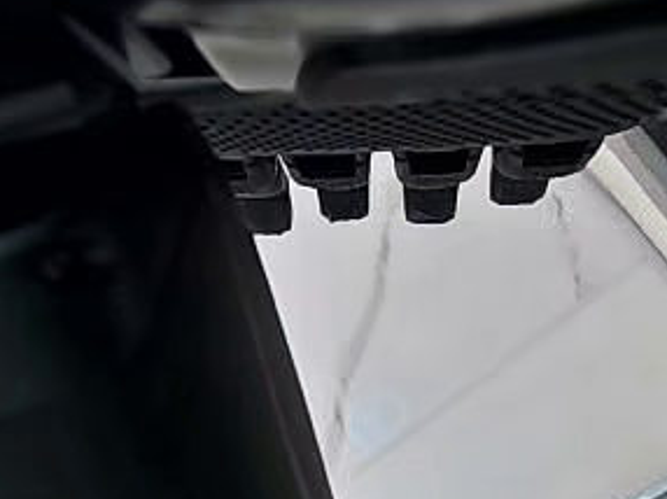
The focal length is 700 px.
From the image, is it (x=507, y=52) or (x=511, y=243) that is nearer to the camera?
(x=507, y=52)

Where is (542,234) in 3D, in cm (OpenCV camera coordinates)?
(15.0, -1.0, 50.8)

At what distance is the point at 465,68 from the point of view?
5.8 centimetres

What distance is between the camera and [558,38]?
0.054 meters

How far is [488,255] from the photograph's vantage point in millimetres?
515

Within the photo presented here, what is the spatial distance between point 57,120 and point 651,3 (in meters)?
0.042

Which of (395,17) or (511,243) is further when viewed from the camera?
(511,243)

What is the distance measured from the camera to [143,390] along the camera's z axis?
5.1 cm

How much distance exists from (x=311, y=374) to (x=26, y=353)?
1.627ft

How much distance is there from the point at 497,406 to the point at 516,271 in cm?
10.1

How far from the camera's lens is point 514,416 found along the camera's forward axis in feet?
1.671

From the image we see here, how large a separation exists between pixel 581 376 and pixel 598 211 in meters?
0.119

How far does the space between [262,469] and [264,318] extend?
0.56 inches

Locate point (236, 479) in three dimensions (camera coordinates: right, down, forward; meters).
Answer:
(-0.008, 0.019, 0.057)

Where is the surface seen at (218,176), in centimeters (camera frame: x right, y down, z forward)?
(-1.0, -0.6, 6.4)

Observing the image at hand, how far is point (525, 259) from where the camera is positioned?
51.0 cm

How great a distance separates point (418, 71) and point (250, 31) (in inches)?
0.53

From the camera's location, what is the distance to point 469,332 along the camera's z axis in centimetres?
51.6

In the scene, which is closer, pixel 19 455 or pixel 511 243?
pixel 19 455

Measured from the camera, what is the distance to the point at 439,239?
1.708 ft

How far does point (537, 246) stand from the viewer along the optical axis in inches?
20.03
